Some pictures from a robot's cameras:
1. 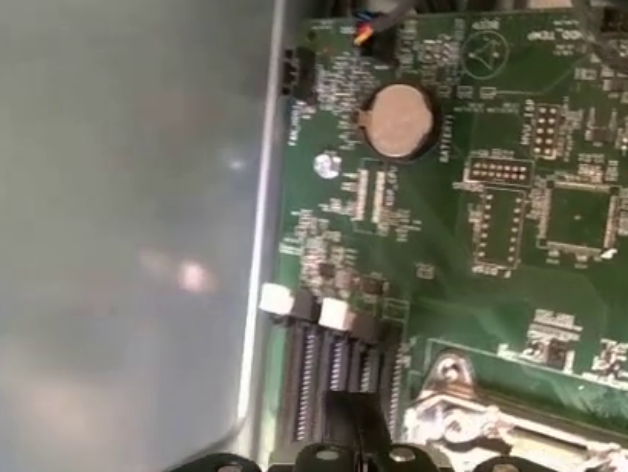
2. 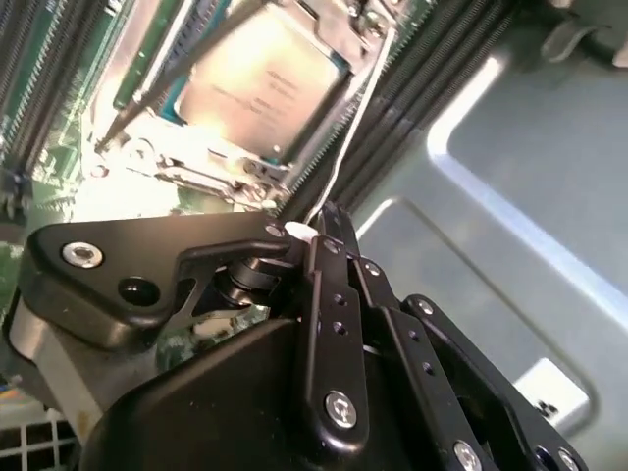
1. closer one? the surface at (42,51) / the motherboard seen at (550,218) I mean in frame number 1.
The surface at (42,51).
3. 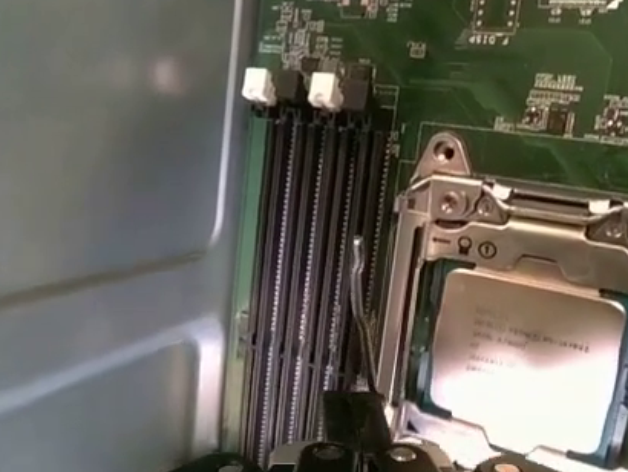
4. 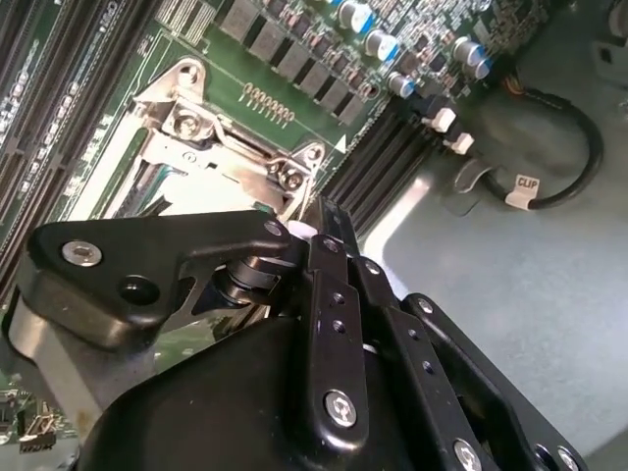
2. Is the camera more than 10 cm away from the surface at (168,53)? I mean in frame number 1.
Yes.
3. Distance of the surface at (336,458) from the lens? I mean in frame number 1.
11.3 cm.
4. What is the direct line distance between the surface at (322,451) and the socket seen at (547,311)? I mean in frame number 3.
6.5 cm.
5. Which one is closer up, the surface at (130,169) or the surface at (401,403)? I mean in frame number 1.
The surface at (130,169).
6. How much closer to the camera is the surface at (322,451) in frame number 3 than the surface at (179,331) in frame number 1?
5.2 cm.
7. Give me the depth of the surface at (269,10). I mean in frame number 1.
17.8 cm.
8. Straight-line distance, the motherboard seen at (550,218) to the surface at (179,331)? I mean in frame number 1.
10.3 cm.
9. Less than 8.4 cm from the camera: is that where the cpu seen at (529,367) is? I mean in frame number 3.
No.
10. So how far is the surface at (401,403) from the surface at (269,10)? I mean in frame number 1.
12.2 cm.
